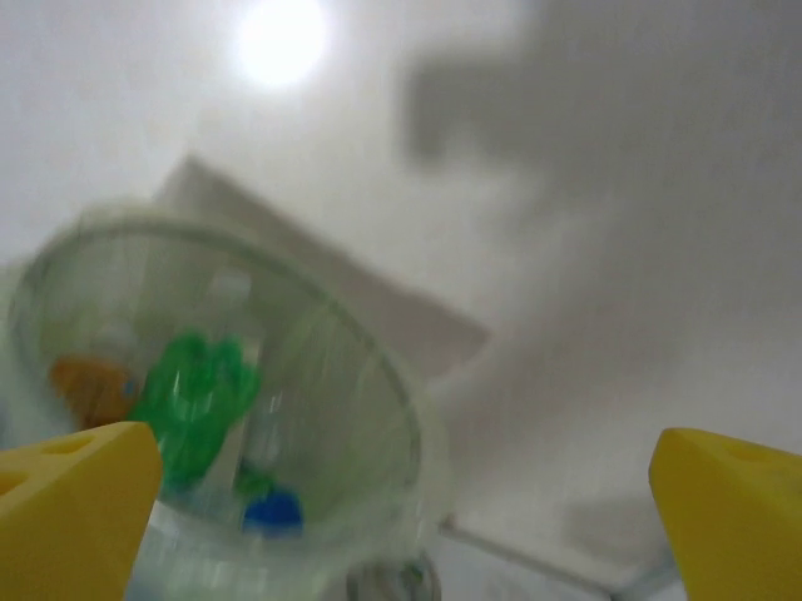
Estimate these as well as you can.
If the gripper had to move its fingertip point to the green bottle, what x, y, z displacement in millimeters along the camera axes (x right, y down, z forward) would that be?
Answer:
(-117, 29, 181)
